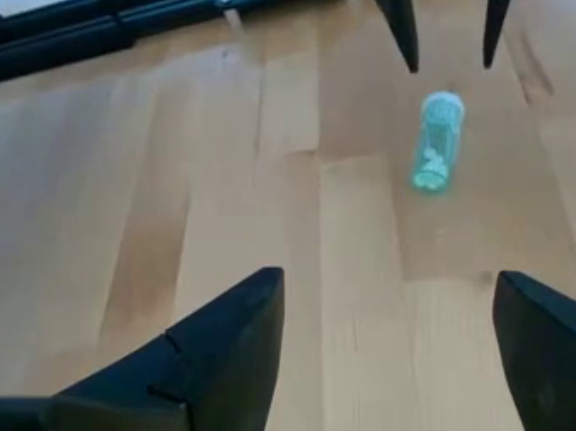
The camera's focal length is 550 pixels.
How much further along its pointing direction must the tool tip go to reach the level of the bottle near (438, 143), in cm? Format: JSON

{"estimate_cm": 23.6}

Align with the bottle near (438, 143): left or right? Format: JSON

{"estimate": "right"}

